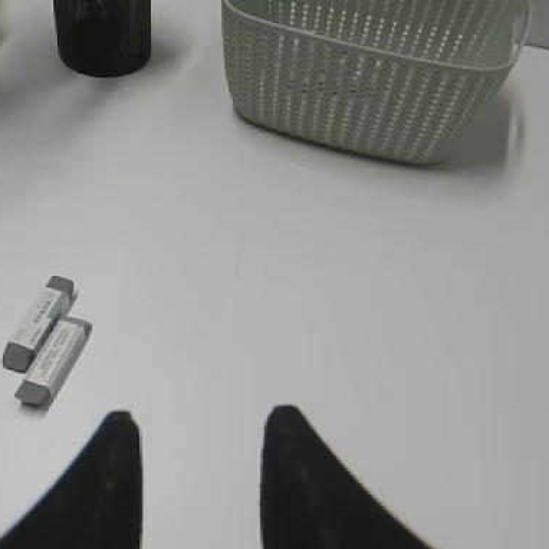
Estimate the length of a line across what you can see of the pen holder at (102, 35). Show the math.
Real size: about 6.9 cm
Edges: (58, 38), (150, 38)
Size in the image = 150 - 58 = 92 px
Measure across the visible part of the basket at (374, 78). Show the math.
Real size: about 17.7 cm
Edges: (229, 81), (503, 81)
Size in the image = 503 - 229 = 274 px
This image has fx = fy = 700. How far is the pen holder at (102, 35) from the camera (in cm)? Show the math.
Distance = focal length * real size / size in the image = 700 * 6.9 / 92 = 52.5 cm
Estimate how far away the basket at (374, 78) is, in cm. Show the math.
Distance = focal length * real size / size in the image = 700 * 17.7 / 274 = 45.2 cm
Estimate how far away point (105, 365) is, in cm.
38.0
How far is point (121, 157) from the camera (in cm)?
48.5
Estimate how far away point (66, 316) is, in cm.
39.6
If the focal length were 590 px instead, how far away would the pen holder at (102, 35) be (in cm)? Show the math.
Distance = focal length * real size / size in the image = 590 * 6.9 / 92 = 44.2 cm
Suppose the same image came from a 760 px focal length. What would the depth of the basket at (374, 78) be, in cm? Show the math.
Distance = focal length * real size / size in the image = 760 * 17.7 / 274 = 49.1 cm
